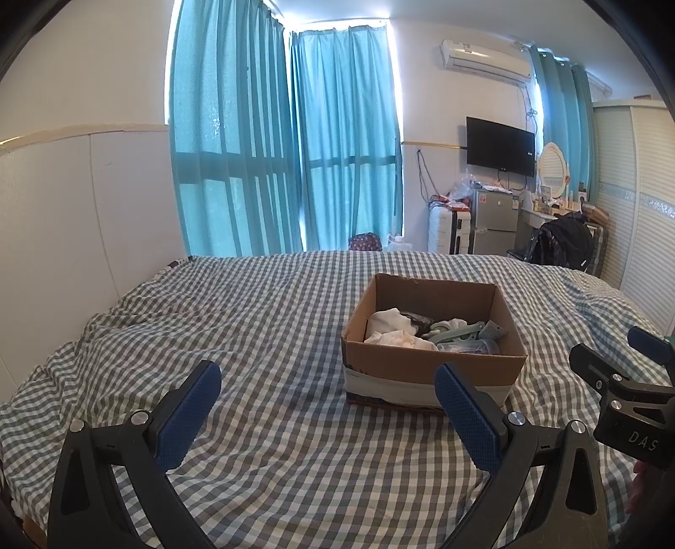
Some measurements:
### Is the spot at pixel (116, 330) further away from the camera than the spot at pixel (365, 351)?
yes

### I wonder if the spot at pixel (446, 427) is further away from the camera than the spot at pixel (309, 66).
no

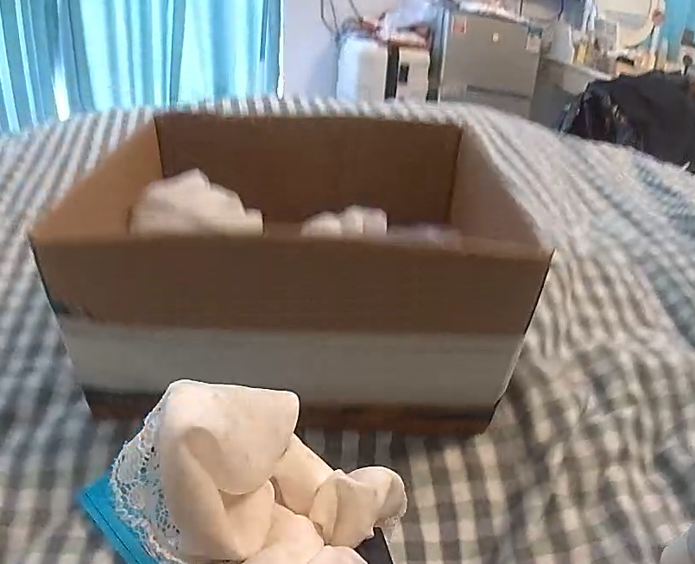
### Is the spot at pixel (124, 394) further away from the camera than the spot at pixel (74, 77)?
no

### I wonder if the spot at pixel (561, 84) is further away from the camera than the spot at pixel (310, 515).
yes

